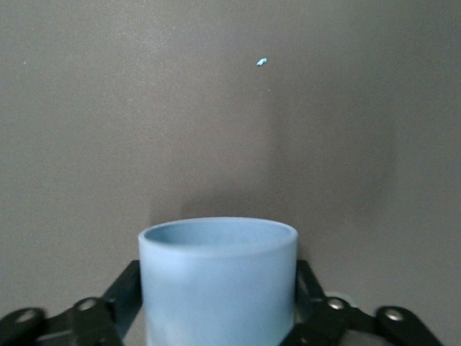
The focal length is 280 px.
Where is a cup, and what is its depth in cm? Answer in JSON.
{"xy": [218, 275], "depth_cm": 11.1}
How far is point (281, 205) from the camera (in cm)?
18.0
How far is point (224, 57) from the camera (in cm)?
19.0
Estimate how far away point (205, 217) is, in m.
0.181
